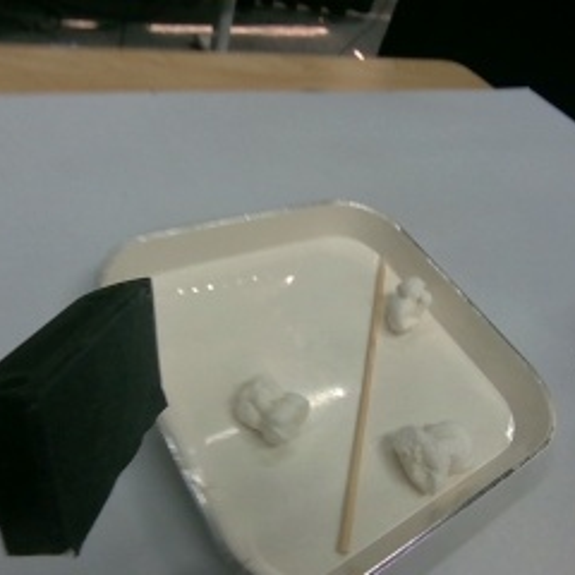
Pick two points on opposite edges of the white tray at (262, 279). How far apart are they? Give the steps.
Real span ≈ 15.1 cm
Edge pixels: (219, 222), (428, 532)
Span in the image = √((428 - 219)² + (532 - 222)²) = 374 px
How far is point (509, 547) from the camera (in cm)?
18.7
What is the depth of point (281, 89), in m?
0.42
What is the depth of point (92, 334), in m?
0.07
